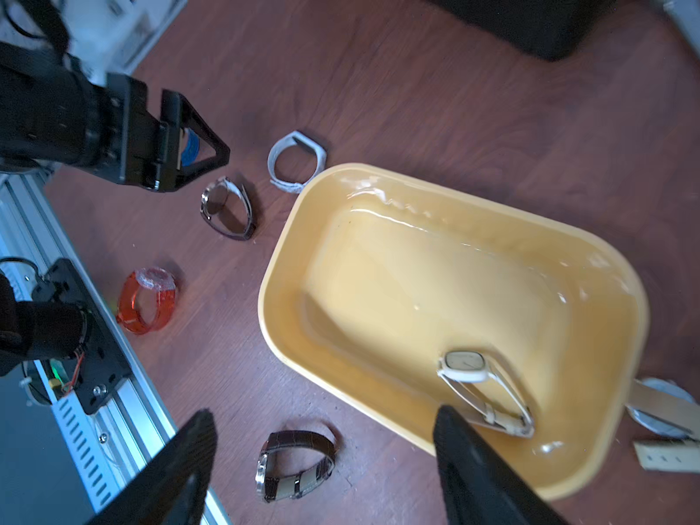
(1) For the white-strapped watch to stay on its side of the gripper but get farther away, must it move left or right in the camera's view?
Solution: right
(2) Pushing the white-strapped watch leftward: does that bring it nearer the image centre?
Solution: yes
